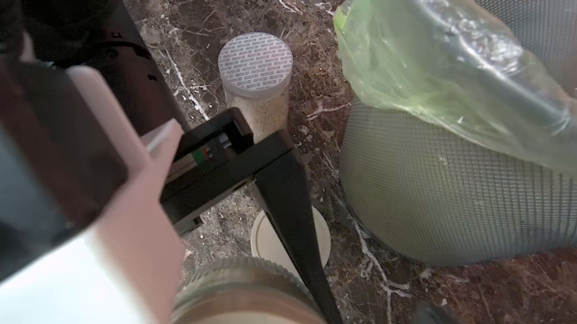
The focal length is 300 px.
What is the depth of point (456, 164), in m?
0.190
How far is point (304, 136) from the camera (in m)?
0.436
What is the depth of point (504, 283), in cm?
34.4
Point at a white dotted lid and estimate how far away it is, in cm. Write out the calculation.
Position in the image: (256, 60)
Edge pixels: (218, 60), (291, 70)
Apparent span = √((291 - 218)² + (70 - 60)²) = 74 px
Actual span ≈ 8.2 cm
Depth = focal length · actual span / apparent span = 300 · 8.2 / 74 = 33.2 cm
